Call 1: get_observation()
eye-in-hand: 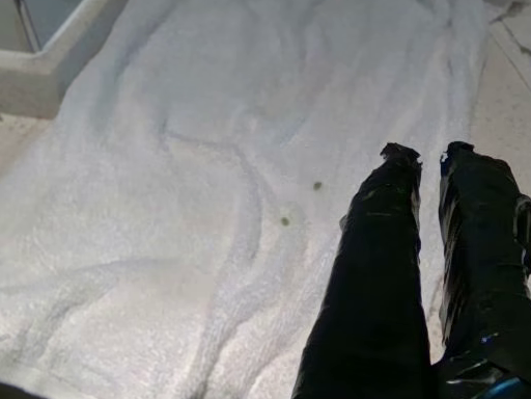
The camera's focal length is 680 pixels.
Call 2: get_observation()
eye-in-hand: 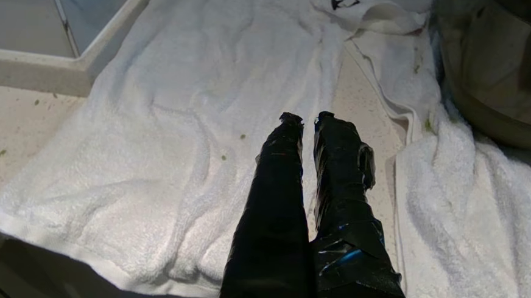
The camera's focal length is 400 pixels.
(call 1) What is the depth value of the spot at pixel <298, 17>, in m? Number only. 0.572
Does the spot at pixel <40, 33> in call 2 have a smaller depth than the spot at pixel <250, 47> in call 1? Yes
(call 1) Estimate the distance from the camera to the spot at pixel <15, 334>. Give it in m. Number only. 0.360
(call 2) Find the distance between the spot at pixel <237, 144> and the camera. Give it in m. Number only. 0.420
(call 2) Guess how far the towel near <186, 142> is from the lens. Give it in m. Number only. 0.418
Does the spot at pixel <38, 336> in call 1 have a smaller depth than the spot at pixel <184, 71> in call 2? Yes
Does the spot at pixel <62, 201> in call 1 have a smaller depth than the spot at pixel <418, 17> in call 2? Yes
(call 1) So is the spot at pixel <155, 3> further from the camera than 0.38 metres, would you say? Yes
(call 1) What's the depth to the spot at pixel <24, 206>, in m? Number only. 0.426
